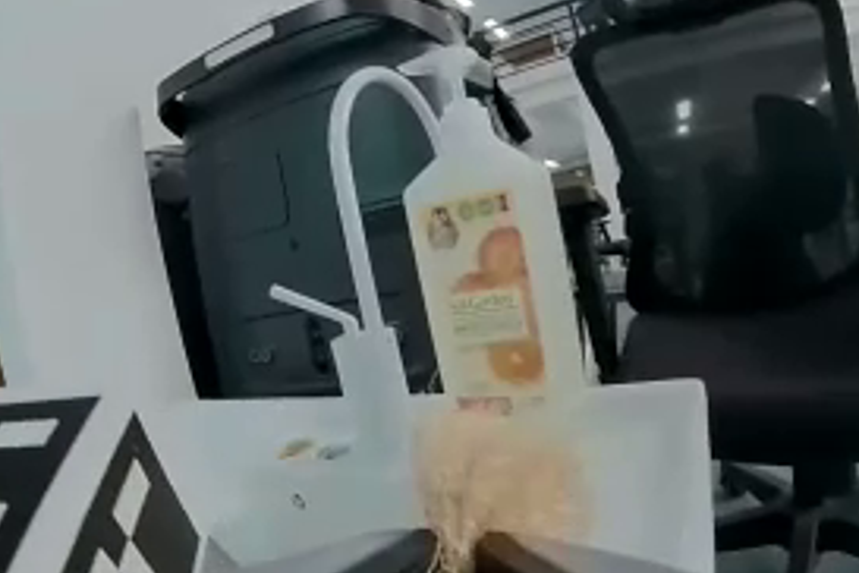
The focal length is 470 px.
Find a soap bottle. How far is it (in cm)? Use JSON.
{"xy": [479, 206], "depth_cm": 30.1}
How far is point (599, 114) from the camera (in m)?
0.863
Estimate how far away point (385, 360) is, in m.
0.383
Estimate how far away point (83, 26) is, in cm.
56.9
